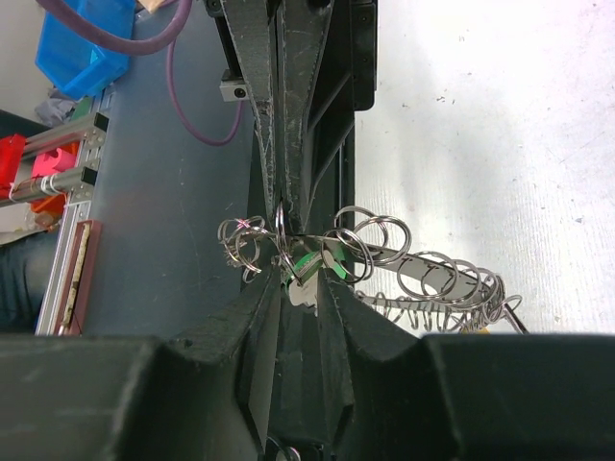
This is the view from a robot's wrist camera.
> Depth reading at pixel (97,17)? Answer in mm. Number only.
734
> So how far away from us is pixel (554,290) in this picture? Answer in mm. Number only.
342
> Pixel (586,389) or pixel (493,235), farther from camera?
pixel (493,235)
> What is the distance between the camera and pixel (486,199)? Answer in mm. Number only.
392
